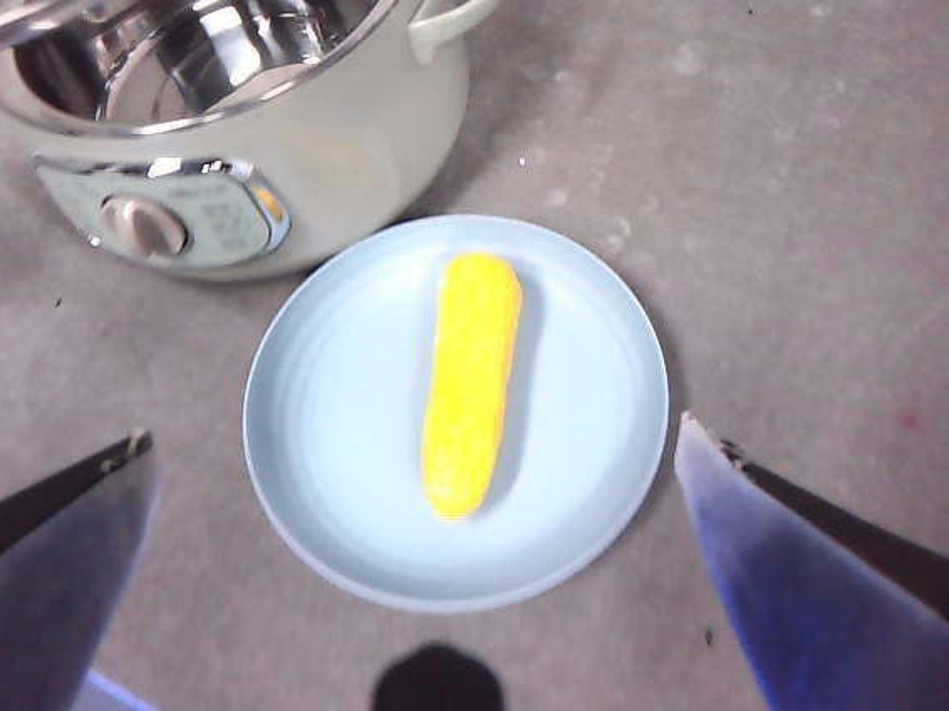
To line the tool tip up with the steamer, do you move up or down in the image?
up
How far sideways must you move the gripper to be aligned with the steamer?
left: 3.7 centimeters
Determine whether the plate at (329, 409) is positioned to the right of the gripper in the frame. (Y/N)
N
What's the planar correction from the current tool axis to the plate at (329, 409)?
left: 4.8 centimeters, down: 11.5 centimeters
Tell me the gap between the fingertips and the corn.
20.6 centimeters
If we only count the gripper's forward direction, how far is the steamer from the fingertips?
24.3 centimeters
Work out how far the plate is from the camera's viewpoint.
38.2 centimeters
